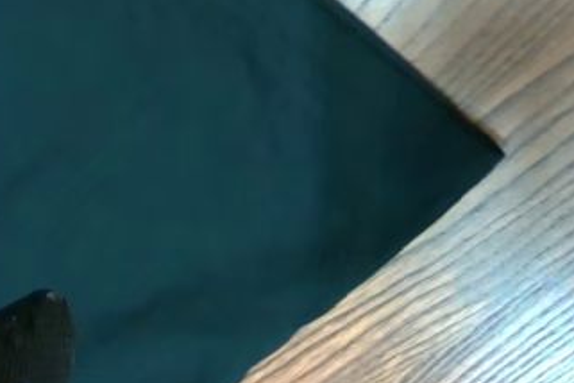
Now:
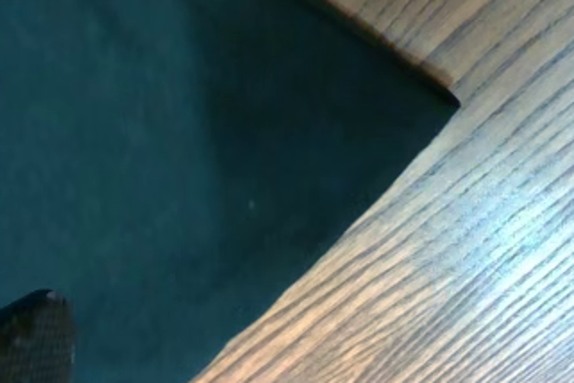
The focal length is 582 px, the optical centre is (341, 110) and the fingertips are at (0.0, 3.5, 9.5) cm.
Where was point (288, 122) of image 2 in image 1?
[371, 155]
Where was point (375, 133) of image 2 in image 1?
[437, 168]
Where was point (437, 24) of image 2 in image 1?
[492, 93]
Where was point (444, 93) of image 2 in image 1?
[493, 145]
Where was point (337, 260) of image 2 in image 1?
[392, 275]
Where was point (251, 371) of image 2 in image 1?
[306, 368]
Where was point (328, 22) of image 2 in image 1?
[411, 82]
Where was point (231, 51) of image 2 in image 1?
[337, 96]
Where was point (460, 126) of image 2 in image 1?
[503, 173]
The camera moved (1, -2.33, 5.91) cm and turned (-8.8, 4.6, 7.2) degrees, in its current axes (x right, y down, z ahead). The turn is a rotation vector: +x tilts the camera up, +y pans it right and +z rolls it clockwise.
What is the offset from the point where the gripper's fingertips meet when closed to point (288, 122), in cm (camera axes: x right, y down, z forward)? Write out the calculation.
Match in image 1: (371, 155)
Lens distortion: small
Corrected for the turn = (371, 155) rotated by (8.8, -4.6, -7.2) degrees = (324, 64)
Parallax in y = 64 - 122 = -58 px
Pixels from centre = 64 - 110 = -46 px
Depth = (focal length × move down - pixels from centre × move ahead) / parallax = (582 × (-2.33) - (-46) × 5.91) / (-58) = (-1356.06 - (-271.86)) / (-58) = -1084.2 / (-58) = 18.7 cm
Right of the camera = (x - centre x) × depth / focal length = (288 - 341) × 18.7 / 582 = -1.7 cm
Down from the camera = (y - centre y) × depth / focal length = (122 - 110) × 18.7 / 582 = 0.4 cm
Offset = (right, down, depth) - fingertips = (-1.7, 0.4, 18.7) - (0.0, 3.5, 9.5) = (-1.7, -3.1, 9.2) cm
Would the fingertips close on that exact spot? no
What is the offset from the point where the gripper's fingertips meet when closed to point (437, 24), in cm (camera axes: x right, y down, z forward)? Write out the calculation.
Match in image 1: (492, 93)
Lens distortion: small
Corrected for the turn = (492, 93) rotated by (8.8, -4.6, -7.2) degrees = (436, -12)
Parallax in y = -12 - 24 = -36 px
Pixels from centre = -12 - 110 = -122 px
Depth = (focal length × move down - pixels from centre × move ahead) / parallax = (582 × (-2.33) - (-122) × 5.91) / (-36) = (-1356.06 - (-721.02)) / (-36) = -635.04 / (-36) = 17.6 cm
Right of the camera = (x - centre x) × depth / focal length = (437 - 341) × 17.6 / 582 = 2.9 cm
Down from the camera = (y - centre y) × depth / focal length = (24 - 110) × 17.6 / 582 = -2.6 cm
Offset = (right, down, depth) - fingertips = (2.9, -2.6, 17.6) - (0.0, 3.5, 9.5) = (2.9, -6.1, 8.1) cm
Would the fingertips close on that exact spot? no
